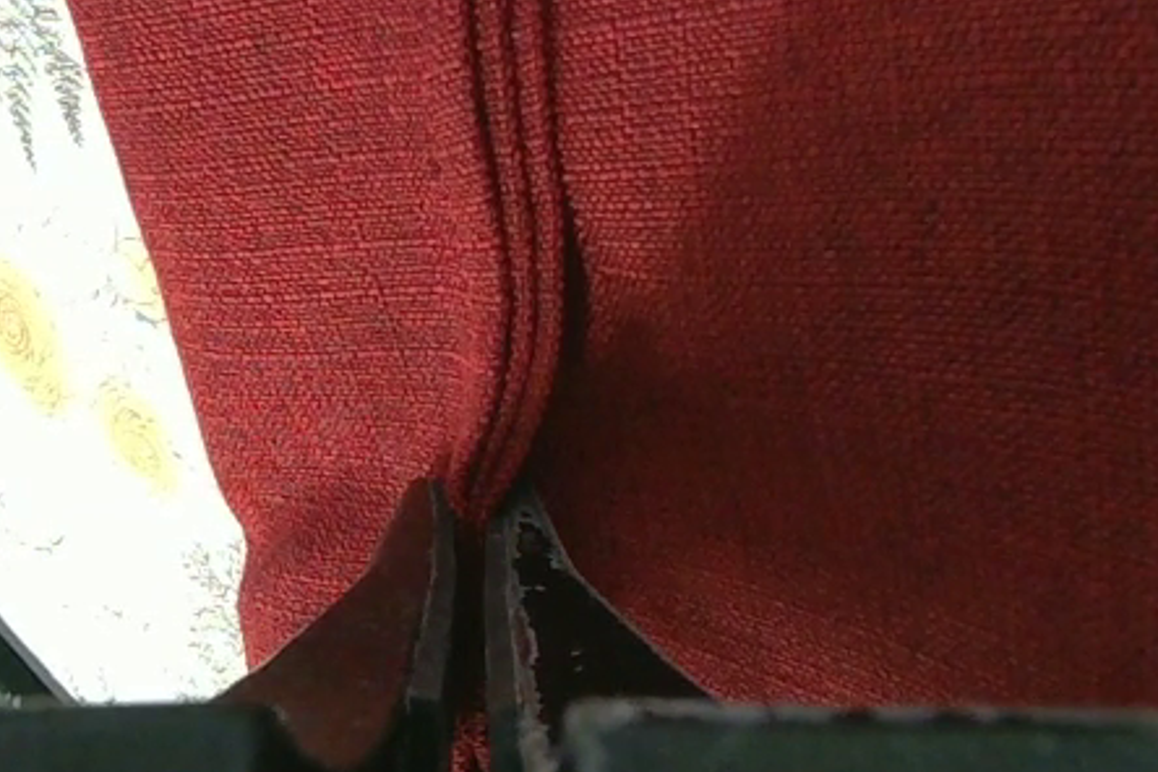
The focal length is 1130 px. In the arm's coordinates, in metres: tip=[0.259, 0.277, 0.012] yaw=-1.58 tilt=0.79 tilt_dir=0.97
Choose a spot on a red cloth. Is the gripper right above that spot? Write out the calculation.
Red cloth: at (872, 123)
Spot straight below the gripper: (476, 502)
Gap right in the image ≈ 0.046 m
Gap up in the image ≈ 0.058 m
Image right, in the arm's axes = (cos(yaw), sin(yaw)) = (cos(-1.58), sin(-1.58)) = (-0.009, -1.000)
Image up, in the arm's axes = (-sin(yaw), cos(yaw)) = (1.000, -0.009)
Move = gap right * image right + gap up * image up = 0.046 * (-0.009, -1.000) + 0.058 * (1.000, -0.009) = (0.058, -0.047) m
New position = tip + move = (0.259, 0.277) + (0.058, -0.047) = (0.317, 0.230) m
Distance to move = sqrt(0.058^2 + (-0.047)^2) = 0.075 m
Lined up (within 0.02 m)? 0.075 >= 0.02, so no
